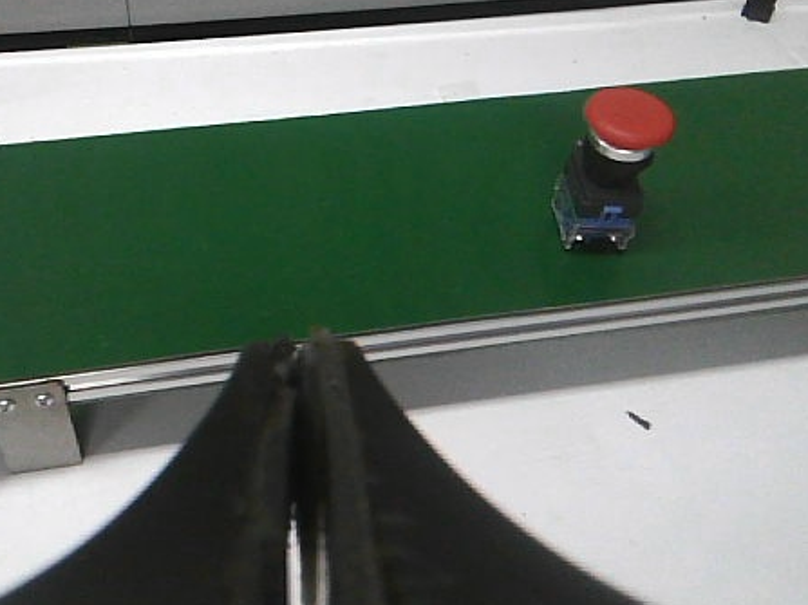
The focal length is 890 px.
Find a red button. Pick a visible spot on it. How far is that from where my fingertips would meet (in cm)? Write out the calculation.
Where the fingertips would meet: at (294, 452), depth ≈ 11.6 cm
Red button: at (628, 118), depth ≈ 39.8 cm
Forward = object depth - fingertip depth = 39.8 - 11.6 = 28.2 cm
Right of the fingertips ≈ 14.7 cm
Down from the fingertips ≈ -6.9 cm
Total distance = √(forward² + right² + down²) = √(28.2² + 14.7² + (-6.9)²) = 32.5 cm
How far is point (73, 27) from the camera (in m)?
0.642
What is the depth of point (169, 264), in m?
0.421
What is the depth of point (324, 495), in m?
0.088
